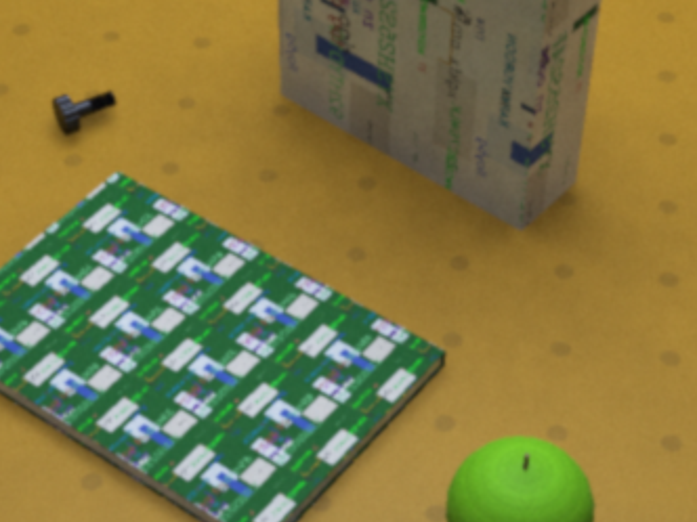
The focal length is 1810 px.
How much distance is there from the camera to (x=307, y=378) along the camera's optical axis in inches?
37.69

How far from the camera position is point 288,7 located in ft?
3.541

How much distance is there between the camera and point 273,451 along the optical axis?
92.3cm

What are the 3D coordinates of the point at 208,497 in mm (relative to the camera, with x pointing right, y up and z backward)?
(-70, -119, -902)

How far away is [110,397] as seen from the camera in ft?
3.108

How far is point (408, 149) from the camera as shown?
3.544 ft

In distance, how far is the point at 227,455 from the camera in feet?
3.020

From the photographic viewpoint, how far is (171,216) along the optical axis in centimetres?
104.1

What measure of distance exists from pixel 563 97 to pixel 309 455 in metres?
0.251

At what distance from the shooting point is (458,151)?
41.32 inches

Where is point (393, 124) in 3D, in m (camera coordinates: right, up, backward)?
(0.027, 0.081, -1.076)

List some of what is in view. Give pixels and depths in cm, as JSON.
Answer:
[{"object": "bolt", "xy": [74, 112], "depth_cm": 109.3}]
